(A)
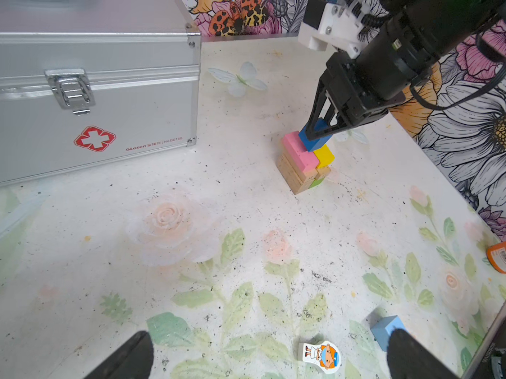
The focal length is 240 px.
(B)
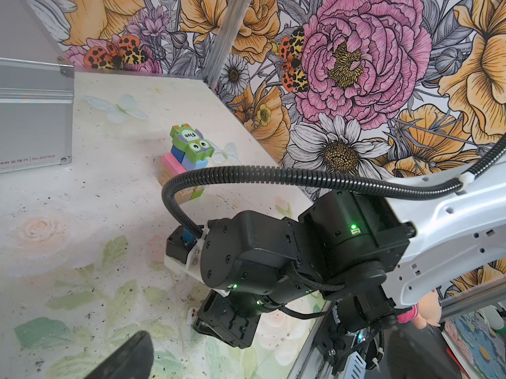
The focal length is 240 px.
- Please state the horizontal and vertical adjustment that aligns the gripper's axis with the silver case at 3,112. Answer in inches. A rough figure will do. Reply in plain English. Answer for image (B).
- Jog 12 inches left and 2 inches up.
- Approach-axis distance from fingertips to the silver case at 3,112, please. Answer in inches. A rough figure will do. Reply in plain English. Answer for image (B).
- 10 inches in the pointing direction.
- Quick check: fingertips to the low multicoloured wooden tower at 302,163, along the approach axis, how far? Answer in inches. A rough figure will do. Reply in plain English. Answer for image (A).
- About 11 inches, forward only.
